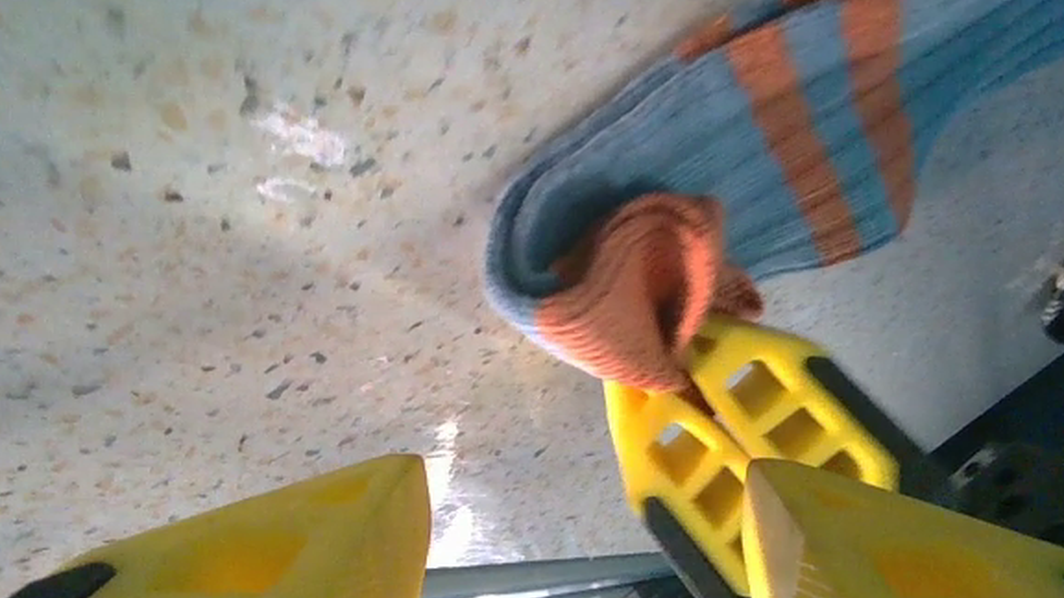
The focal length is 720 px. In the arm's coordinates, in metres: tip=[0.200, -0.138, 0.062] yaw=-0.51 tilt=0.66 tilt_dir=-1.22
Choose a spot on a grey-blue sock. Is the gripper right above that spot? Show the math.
Grey-blue sock: pixel (815, 120)
Where the gripper would land: (426, 221)
Error right in the picture: about 0.077 m
Error up in the picture: about -0.003 m
Picture right, in the arm's axes = (cos(yaw), sin(yaw)) = (cos(-0.51), sin(-0.51)) = (0.873, -0.488)
Picture up, in the arm's axes = (-sin(yaw), cos(yaw)) = (0.488, 0.873)
Move = error right * picture right + error up * picture up = 0.077 * (0.873, -0.488) + (-0.003) * (0.488, 0.873) = (0.066, -0.040) m
Goal = tip + move = (0.200, -0.138) + (0.066, -0.040) = (0.266, -0.178) m
Length of the move = sqrt(0.066^2 + (-0.040)^2) = 0.077 m
Lined up (within 0.02 m)? 0.077 >= 0.02, so no
